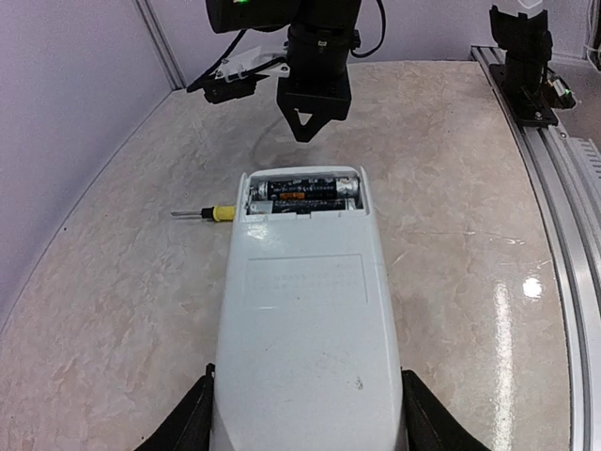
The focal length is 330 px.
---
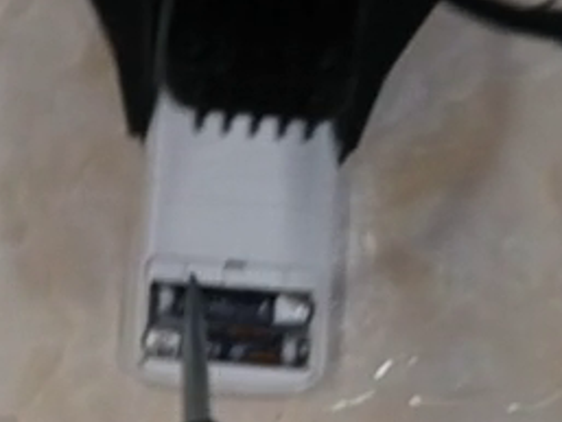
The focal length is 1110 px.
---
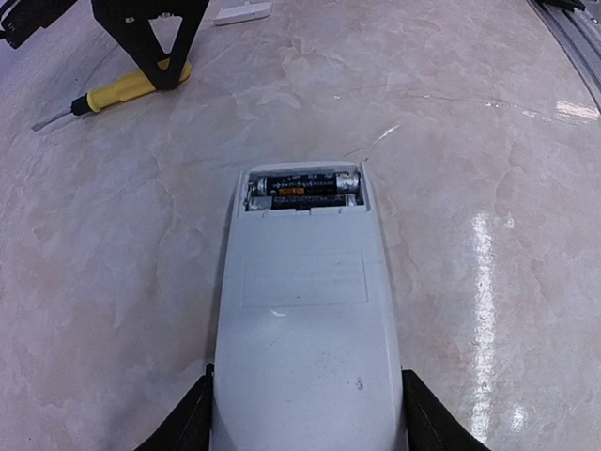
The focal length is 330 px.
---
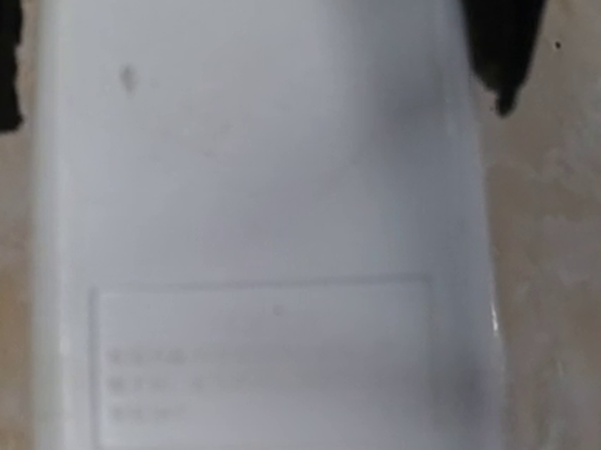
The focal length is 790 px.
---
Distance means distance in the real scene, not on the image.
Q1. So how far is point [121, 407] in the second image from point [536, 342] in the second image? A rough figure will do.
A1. 5 inches

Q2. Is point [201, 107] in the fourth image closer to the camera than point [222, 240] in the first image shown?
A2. yes

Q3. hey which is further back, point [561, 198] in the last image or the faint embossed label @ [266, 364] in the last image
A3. point [561, 198] in the last image

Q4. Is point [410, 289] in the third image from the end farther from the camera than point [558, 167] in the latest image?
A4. yes

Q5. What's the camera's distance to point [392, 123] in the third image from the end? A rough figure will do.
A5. 13 inches

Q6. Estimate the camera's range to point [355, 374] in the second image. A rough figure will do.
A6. 13 inches

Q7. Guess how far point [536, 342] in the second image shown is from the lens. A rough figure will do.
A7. 13 inches

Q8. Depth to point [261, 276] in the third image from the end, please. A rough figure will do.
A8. 12 inches

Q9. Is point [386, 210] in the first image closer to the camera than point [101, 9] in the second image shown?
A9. no

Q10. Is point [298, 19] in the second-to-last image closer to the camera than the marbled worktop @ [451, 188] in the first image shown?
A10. yes

